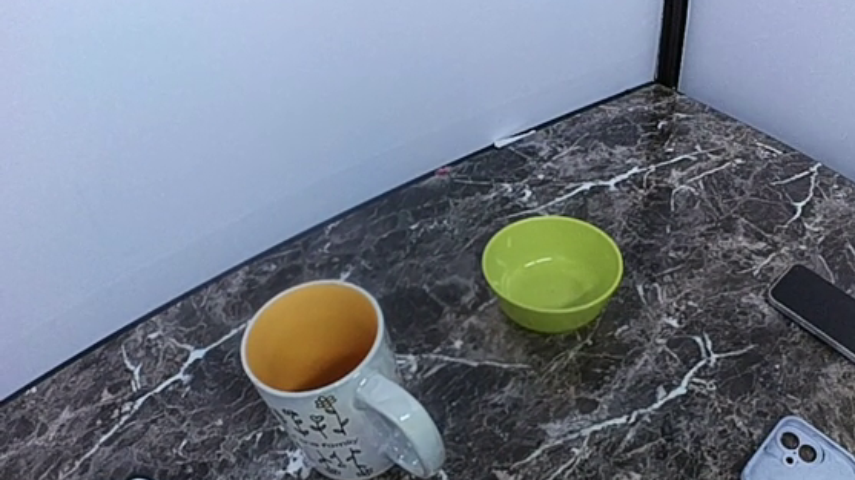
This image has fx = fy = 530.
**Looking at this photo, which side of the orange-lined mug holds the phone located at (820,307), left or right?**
right

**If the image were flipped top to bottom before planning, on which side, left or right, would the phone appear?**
right

